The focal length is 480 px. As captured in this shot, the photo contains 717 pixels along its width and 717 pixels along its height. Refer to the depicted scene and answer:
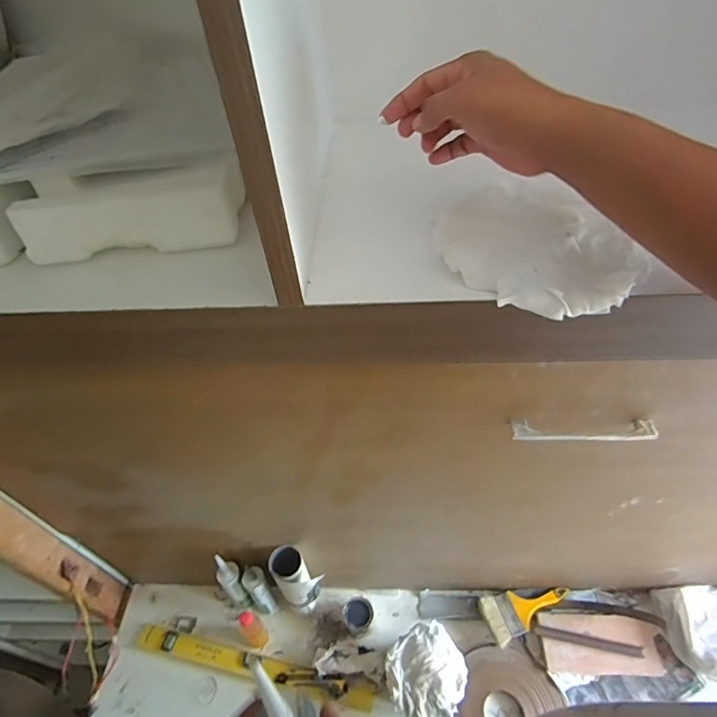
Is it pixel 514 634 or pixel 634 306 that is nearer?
pixel 634 306

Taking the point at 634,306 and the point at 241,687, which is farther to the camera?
the point at 241,687

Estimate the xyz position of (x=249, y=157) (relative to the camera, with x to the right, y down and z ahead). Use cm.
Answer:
(-7.0, -13.0, 31.0)

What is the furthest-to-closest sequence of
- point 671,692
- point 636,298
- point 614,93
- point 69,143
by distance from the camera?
point 671,692 → point 614,93 → point 69,143 → point 636,298

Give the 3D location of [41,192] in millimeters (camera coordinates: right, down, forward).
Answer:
(-293, -153, 442)

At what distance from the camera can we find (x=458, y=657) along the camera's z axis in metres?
1.059

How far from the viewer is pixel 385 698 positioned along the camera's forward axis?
1.077 metres

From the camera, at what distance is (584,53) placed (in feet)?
1.927

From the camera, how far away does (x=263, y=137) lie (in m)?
0.299

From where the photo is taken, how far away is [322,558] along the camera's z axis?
3.673ft

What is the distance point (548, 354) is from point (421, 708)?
2.998 ft

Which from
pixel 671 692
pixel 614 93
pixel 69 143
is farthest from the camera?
pixel 671 692

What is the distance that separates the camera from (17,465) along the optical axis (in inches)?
32.32

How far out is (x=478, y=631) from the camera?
46.21 inches

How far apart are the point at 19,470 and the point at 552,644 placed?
1.182 metres

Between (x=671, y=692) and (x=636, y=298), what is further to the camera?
(x=671, y=692)

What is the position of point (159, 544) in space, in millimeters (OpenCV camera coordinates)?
(-457, 427, 1099)

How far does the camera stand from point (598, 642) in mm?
1114

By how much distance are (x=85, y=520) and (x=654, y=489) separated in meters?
1.102

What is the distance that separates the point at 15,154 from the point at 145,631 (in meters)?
1.203

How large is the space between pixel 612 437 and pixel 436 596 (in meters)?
0.782

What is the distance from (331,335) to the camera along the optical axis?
43.5 cm

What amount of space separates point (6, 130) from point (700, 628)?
4.875ft
